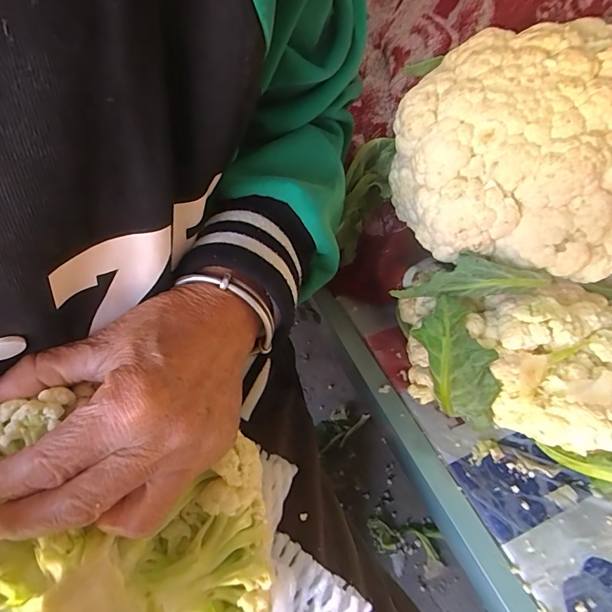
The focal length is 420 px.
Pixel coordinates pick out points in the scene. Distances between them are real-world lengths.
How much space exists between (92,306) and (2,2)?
0.12m

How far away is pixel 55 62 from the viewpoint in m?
0.11

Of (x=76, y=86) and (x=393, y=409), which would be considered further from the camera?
(x=393, y=409)

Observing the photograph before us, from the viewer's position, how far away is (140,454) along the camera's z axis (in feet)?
0.52

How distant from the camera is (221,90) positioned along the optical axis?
0.536 ft

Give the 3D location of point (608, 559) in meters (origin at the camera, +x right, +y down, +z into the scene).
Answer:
(0.209, 0.178, 0.321)

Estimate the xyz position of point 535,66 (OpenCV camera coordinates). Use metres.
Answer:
(0.138, -0.147, 0.268)

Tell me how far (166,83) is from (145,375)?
4.33 inches

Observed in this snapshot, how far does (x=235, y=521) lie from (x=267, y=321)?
10.6 centimetres

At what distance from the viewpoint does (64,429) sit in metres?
0.15

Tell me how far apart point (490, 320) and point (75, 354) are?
252 millimetres

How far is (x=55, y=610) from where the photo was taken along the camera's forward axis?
0.508 ft

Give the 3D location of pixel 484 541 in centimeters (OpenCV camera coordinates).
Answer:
(12.5, 16.9, 31.7)

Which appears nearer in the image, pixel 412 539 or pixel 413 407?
pixel 413 407

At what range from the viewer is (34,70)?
0.359 feet

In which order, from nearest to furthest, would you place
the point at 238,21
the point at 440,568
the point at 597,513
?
the point at 238,21, the point at 597,513, the point at 440,568

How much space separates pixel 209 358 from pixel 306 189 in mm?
112

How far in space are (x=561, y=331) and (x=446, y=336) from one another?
0.07m

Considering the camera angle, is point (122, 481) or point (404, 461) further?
point (404, 461)

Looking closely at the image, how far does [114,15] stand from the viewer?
0.12 m

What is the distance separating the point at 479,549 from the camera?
313 millimetres

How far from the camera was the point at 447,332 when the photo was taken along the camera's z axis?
272 millimetres

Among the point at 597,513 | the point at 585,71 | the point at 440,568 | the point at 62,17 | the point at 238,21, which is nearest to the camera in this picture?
the point at 62,17
